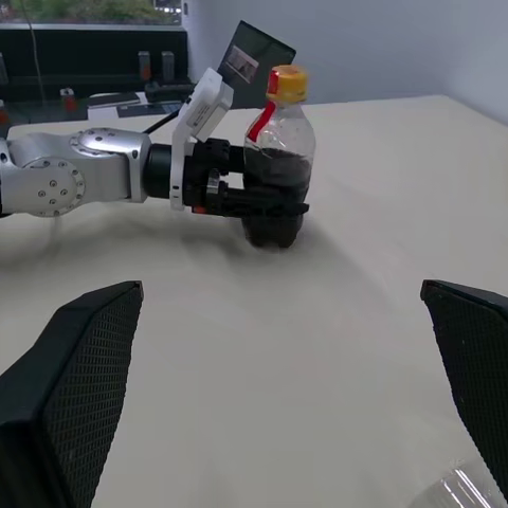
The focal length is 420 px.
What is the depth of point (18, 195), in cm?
32.0
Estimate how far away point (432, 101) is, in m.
0.814
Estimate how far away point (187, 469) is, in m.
0.236
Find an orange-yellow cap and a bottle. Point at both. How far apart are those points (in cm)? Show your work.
Orange-yellow cap: pixel (286, 87), depth ≈ 32.8 cm
Bottle: pixel (279, 145), depth ≈ 34.2 cm
Offset across the image ≈ 4.3 cm
Depth offset = 34.2 - 32.8 = 1.4 cm
Straight-line distance = sqrt(offset across the image^2 + depth offset^2) = sqrt(4.3^2 + 1.4^2) = 4.5 cm
